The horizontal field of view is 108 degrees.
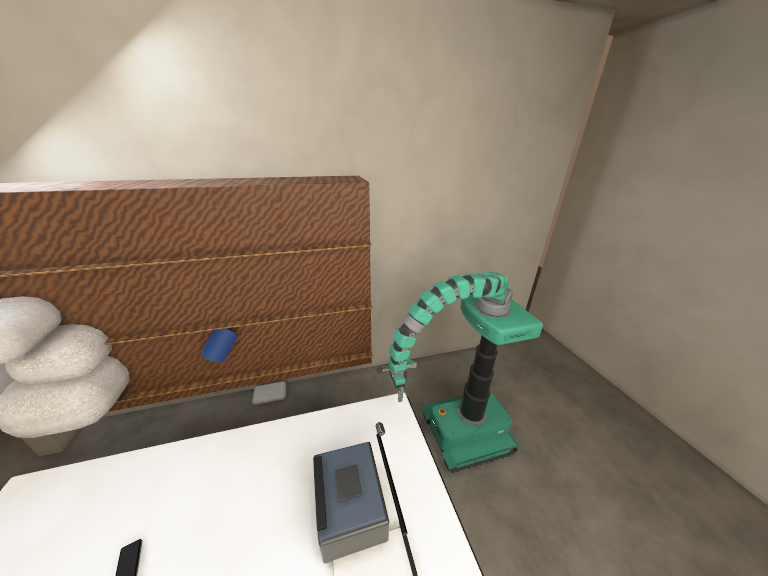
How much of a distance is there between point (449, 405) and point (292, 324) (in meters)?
1.25

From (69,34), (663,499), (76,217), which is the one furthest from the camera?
(663,499)

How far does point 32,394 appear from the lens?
1.13m

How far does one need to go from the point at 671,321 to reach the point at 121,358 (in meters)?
3.45

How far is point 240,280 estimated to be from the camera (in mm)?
1351

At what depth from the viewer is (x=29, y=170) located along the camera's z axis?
4.610 ft

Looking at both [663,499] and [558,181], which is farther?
[558,181]

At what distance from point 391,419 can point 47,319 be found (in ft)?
4.96

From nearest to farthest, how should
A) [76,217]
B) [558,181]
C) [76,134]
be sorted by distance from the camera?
[76,217], [76,134], [558,181]

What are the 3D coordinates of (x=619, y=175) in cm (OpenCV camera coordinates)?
(189.7, -90.6, 225.3)

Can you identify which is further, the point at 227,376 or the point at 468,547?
the point at 227,376

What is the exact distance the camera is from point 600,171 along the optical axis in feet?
7.85

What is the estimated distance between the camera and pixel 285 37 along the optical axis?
1.43m

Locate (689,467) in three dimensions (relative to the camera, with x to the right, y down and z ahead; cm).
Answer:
(204.8, 120.4, 187.5)

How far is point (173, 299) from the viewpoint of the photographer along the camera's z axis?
1309 mm

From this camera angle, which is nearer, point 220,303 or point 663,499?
point 220,303

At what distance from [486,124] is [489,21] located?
1.719 feet

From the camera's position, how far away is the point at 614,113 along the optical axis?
2236 millimetres

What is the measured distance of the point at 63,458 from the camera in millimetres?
1880

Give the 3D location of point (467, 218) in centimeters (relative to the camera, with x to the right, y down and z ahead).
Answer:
(65.4, -54.5, 219.1)

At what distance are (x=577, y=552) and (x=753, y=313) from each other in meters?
1.71

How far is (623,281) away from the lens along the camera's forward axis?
231.8 cm

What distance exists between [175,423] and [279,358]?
1.25m
